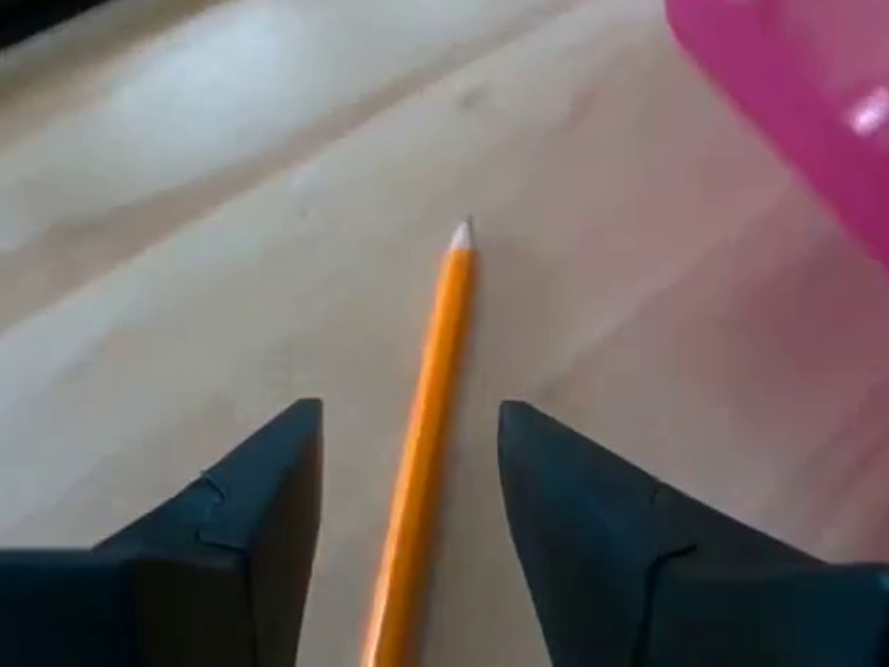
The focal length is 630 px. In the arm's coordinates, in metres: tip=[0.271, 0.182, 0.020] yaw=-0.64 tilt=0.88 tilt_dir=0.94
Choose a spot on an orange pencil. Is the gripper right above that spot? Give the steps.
Orange pencil: at (421, 426)
Going straight down, the gripper lands at: (413, 475)
Offset right in the image ≈ 0.002 m
Offset up in the image ≈ 0.010 m
Image right, in the arm's axes = (cos(yaw), sin(yaw)) = (cos(-0.64), sin(-0.64)) = (0.802, -0.597)
Image up, in the arm's axes = (-sin(yaw), cos(yaw)) = (0.597, 0.802)
Move = offset right × image right + offset up × image up = 0.002 × (0.802, -0.597) + 0.010 × (0.597, 0.802) = (0.008, 0.007) m
Goal = tip + move = (0.271, 0.182) + (0.008, 0.007) = (0.279, 0.189) m
Length of the move = √(0.008² + 0.007²) = 0.011 m
Lined up (within 0.02 m)? 0.011 < 0.02, so yes
